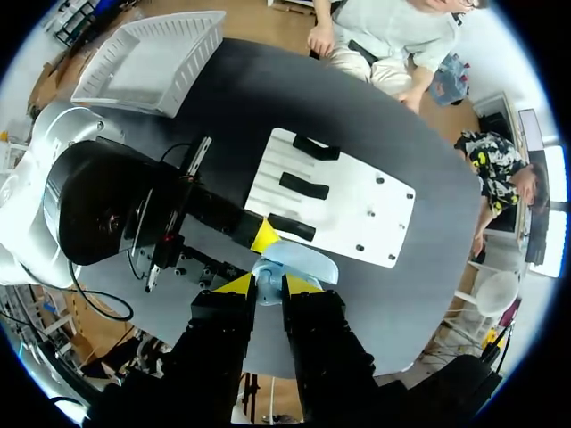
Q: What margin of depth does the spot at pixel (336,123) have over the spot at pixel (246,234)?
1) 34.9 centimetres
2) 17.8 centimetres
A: 2) 17.8 centimetres
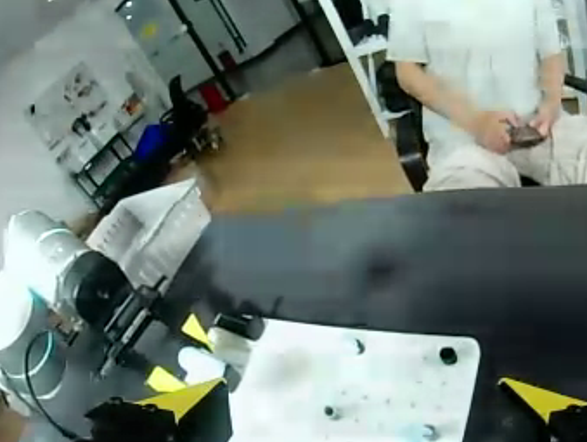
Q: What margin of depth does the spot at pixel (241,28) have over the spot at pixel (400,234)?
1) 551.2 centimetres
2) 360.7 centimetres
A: 2) 360.7 centimetres
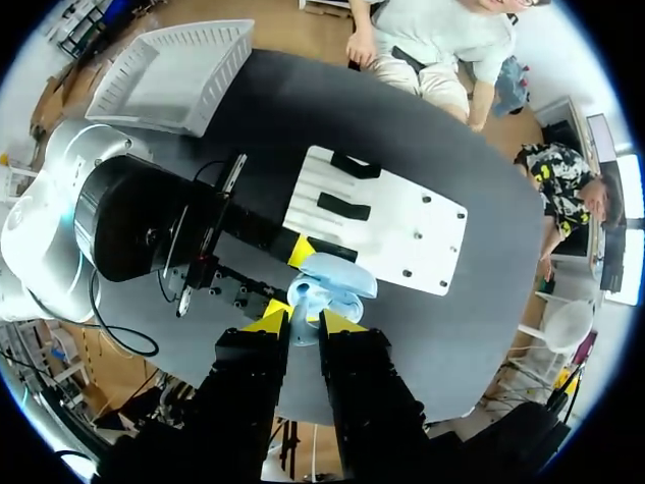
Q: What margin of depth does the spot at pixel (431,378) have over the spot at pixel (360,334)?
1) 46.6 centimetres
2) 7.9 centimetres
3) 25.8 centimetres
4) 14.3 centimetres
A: 3) 25.8 centimetres
